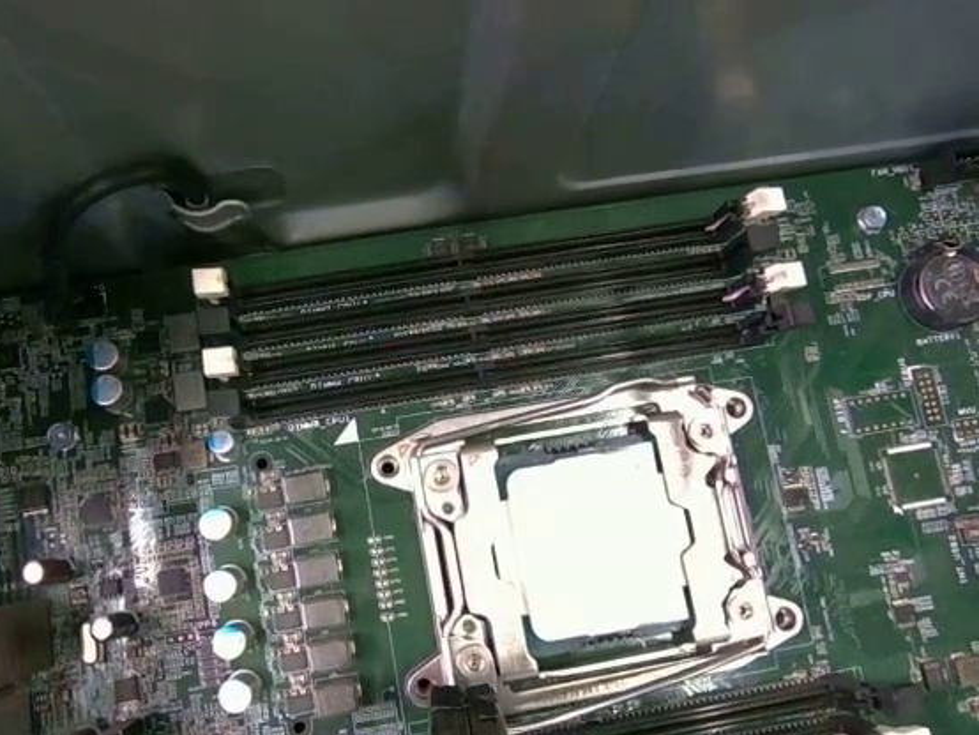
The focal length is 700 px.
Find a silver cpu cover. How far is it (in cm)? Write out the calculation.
Location: (592, 566)
Edge pixels: (429, 585), (750, 522)
Apparent size = sqrt((750 - 429)**2 + (585 - 522)**2) = 327 px
True size ~ 8.3 cm
Distance from the camera = focal length * true size / apparent size = 700 * 8.3 / 327 = 17.8 cm
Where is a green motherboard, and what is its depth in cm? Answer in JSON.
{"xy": [859, 442], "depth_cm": 18.7}
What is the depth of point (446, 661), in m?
0.17
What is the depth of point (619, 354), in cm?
18.6
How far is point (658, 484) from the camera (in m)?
0.18
